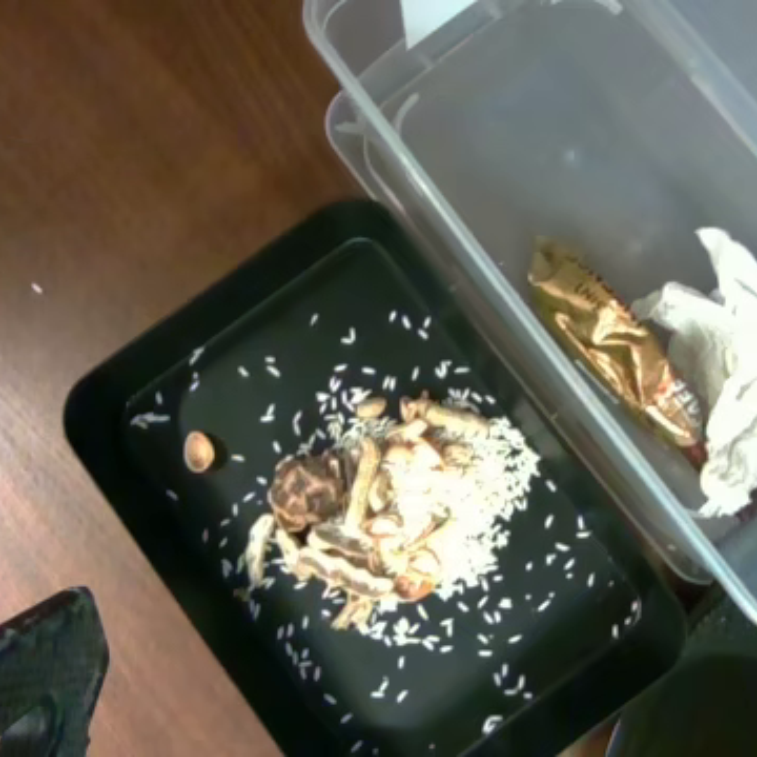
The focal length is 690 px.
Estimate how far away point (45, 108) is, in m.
0.373
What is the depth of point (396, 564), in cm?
34.3
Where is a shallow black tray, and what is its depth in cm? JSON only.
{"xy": [339, 280], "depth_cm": 36.2}
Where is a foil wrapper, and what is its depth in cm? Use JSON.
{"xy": [591, 322], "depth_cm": 33.3}
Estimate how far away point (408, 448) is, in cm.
34.4
